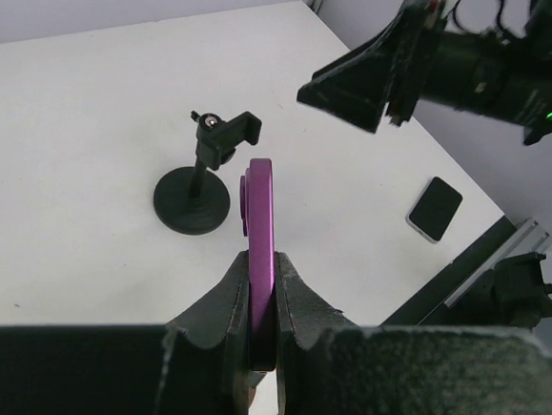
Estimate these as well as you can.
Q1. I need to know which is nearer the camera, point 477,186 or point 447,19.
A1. point 447,19

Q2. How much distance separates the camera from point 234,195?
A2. 58.8 cm

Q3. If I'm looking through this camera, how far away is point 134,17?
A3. 71.0 cm

